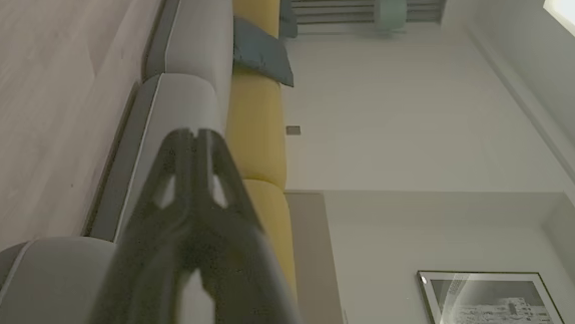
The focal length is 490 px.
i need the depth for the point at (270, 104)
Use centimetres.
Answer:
~289 cm
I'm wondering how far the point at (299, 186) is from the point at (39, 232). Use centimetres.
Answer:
~195 cm
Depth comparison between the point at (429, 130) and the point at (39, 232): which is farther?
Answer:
the point at (429, 130)
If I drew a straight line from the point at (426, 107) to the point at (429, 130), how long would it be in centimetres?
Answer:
~27 cm
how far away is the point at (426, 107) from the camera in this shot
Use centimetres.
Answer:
~362 cm
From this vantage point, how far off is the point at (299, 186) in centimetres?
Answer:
~295 cm
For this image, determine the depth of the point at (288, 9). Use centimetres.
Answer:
~402 cm
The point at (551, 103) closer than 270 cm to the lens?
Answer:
no
